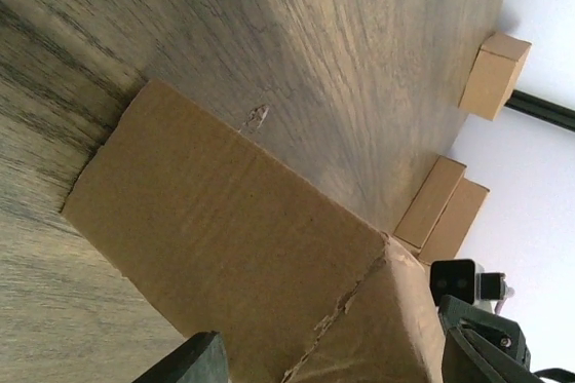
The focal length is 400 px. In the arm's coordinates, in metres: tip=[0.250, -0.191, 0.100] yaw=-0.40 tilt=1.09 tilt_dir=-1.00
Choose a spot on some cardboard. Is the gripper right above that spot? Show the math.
Cardboard: at (318, 303)
Spot straight below the gripper: (335, 353)
Gap right in the picture ≈ 0.006 m (as if seen from straight overhead; perspective puts the point's pixel left of the landing spot)
Gap up in the picture ≈ 0.008 m
Picture right, in the arm's axes = (cos(yaw), sin(yaw)) = (cos(-0.40), sin(-0.40)) = (0.921, -0.389)
Picture up, in the arm's axes = (-sin(yaw), cos(yaw)) = (0.389, 0.921)
Move = gap right * picture right + gap up * picture up = 0.006 * (0.921, -0.389) + 0.008 * (0.389, 0.921) = (0.009, 0.005) m
Goal = tip + move = (0.250, -0.191) + (0.009, 0.005) = (0.259, -0.186) m
Length of the move = sqrt(0.009^2 + 0.005^2) = 0.010 m
Lined up (within 0.02 m)? 0.010 < 0.02, so yes
